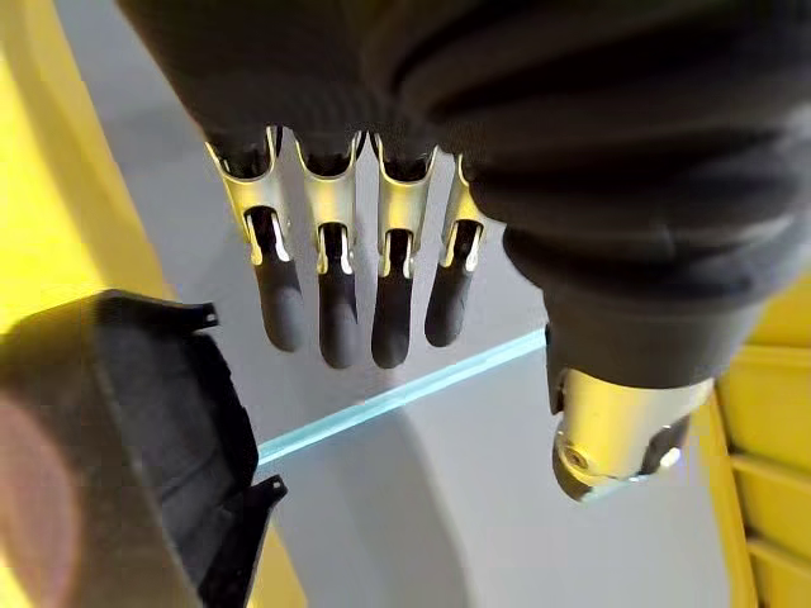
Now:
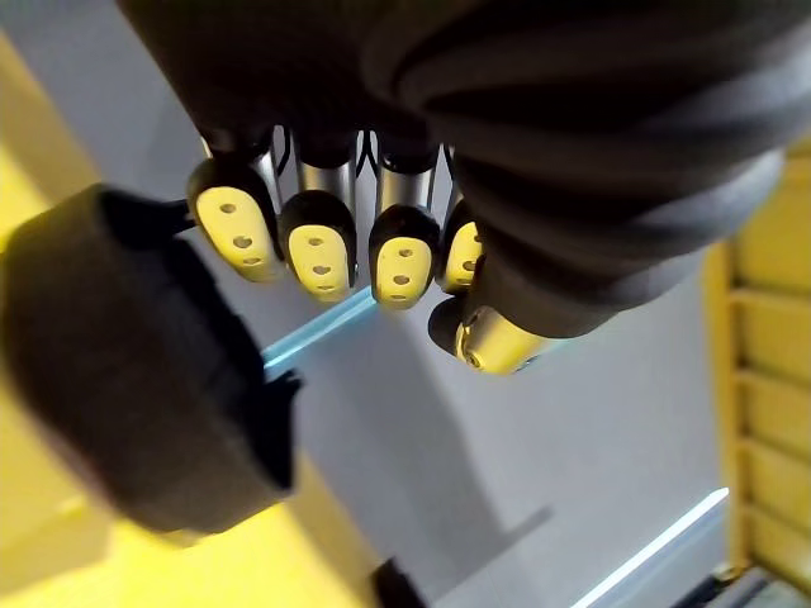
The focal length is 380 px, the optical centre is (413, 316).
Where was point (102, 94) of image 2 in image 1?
[208, 207]
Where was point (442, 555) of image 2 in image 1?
out of view
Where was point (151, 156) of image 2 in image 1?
[232, 256]
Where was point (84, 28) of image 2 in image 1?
[208, 160]
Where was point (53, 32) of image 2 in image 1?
[185, 160]
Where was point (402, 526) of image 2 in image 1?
out of view
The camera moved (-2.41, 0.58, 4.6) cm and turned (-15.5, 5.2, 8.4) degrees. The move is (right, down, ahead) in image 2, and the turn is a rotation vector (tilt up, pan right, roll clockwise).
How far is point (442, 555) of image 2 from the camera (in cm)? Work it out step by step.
In image 1: out of view, so can't triangulate
Depth by eye ~ 96.5 cm
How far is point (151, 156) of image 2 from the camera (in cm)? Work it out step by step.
In image 1: (232, 256)
Lens distortion: small
With the camera's turn undone = (232, 256) rotated by (15.5, -5.2, -8.4) degrees = (155, 172)
Parallax in y = 172 - 156 = 16 px
Pixels from centre = 172 - 316 = -144 px
Depth = (focal length * move down - pixels from centre * move ahead) / parallax = (380 * 0.58 - (-144) * 4.6) / 16 = (220.4 - (-662.4)) / 16 = 882.8 / 16 = 55.2 cm
